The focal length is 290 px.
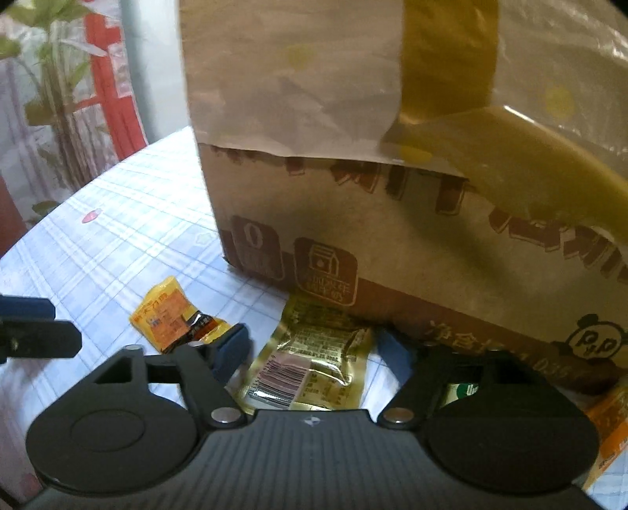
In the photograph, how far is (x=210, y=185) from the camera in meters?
0.154

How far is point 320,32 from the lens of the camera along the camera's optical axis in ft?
0.245

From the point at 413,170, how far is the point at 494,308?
74 mm

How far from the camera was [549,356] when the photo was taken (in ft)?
0.361

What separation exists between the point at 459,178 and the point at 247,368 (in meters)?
0.133

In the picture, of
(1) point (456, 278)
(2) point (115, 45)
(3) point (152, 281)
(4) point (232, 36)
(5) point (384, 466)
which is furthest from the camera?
(2) point (115, 45)

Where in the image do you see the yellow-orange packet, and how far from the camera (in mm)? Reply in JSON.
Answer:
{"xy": [172, 316], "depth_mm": 158}

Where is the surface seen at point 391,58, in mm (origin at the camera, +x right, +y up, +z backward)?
(24, 61, -71)

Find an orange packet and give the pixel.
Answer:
[606, 423]

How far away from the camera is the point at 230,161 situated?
0.441 ft

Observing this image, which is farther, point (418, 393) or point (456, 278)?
point (456, 278)

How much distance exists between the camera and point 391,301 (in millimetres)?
144

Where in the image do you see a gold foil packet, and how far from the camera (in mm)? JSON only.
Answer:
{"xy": [309, 365], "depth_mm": 145}

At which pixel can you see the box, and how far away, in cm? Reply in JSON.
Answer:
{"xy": [392, 195], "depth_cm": 10.6}

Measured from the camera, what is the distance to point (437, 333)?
0.142 meters

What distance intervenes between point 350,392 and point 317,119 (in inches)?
4.91

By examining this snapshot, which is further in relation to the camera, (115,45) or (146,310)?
(115,45)

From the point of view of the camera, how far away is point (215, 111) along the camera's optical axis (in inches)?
4.61

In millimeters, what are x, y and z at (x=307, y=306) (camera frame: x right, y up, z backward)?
(-2, -29, -176)

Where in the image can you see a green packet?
(463, 388)

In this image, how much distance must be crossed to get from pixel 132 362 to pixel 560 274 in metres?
0.157

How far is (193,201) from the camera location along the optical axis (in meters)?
0.274
